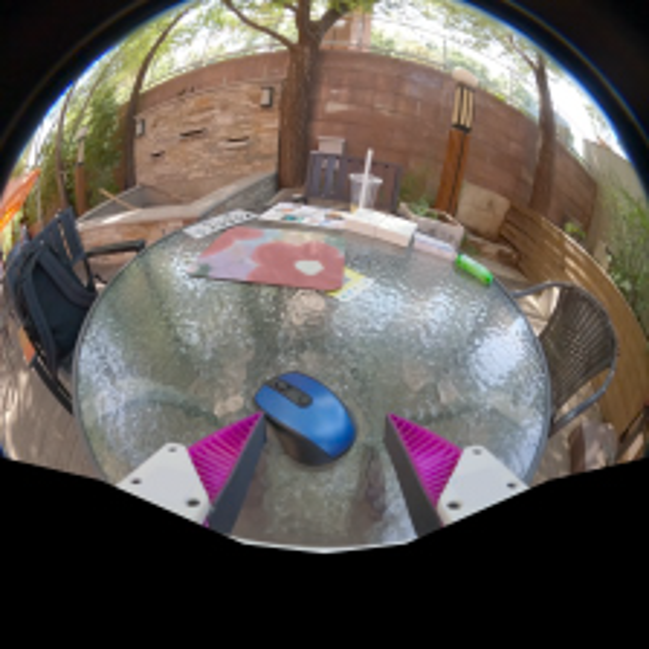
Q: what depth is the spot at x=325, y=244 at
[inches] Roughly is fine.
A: Maybe 19 inches.
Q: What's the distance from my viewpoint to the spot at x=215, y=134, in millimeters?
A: Maybe 2425 millimeters.
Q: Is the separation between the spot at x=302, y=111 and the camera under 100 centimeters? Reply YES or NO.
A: NO
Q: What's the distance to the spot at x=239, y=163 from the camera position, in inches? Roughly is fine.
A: I'd say 108 inches.
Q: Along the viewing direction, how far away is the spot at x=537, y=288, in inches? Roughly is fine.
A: It's about 28 inches away.
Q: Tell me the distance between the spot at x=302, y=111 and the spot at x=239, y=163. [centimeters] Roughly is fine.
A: I'd say 110 centimeters.
